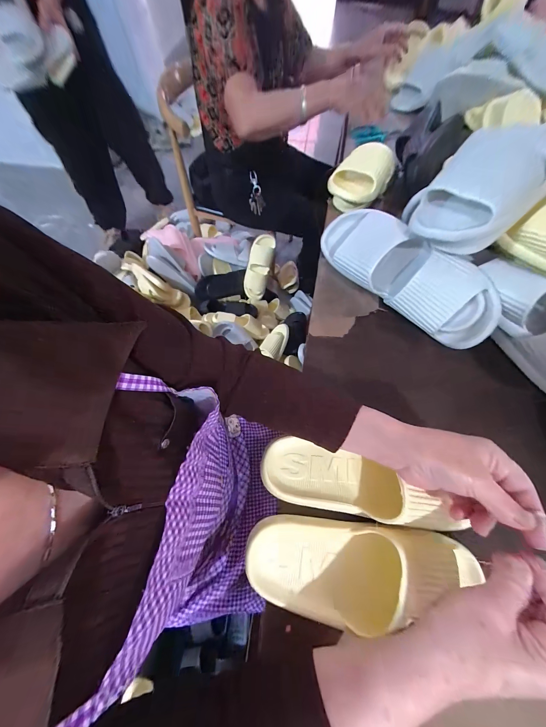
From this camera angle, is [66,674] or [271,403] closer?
[66,674]

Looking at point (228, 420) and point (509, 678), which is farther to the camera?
point (228, 420)

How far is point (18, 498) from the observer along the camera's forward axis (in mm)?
128

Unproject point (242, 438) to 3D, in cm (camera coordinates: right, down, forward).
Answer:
(-6.2, 15.5, 51.8)

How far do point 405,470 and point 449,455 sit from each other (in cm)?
4.2

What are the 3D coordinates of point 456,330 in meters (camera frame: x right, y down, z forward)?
(0.285, -0.051, 0.388)

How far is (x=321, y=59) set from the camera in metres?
0.760

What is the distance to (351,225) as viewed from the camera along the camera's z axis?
17.00 inches

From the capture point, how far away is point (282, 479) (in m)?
0.315

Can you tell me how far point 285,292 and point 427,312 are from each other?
100.0 cm

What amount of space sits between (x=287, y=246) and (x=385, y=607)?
1.556 metres

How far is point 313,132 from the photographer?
1.943 m

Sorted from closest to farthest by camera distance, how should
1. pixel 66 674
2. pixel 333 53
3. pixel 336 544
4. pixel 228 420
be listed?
pixel 66 674 → pixel 336 544 → pixel 228 420 → pixel 333 53

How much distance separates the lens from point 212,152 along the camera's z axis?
900 mm

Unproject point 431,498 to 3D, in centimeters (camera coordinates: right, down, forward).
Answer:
(17.3, 14.8, 27.3)

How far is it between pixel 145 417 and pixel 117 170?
1.848 metres

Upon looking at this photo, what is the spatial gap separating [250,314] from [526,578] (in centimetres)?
102.4

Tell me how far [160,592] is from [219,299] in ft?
3.700

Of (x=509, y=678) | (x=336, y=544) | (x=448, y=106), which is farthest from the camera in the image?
(x=448, y=106)

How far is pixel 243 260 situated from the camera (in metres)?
1.210

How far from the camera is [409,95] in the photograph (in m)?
0.704

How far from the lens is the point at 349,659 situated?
0.219 meters
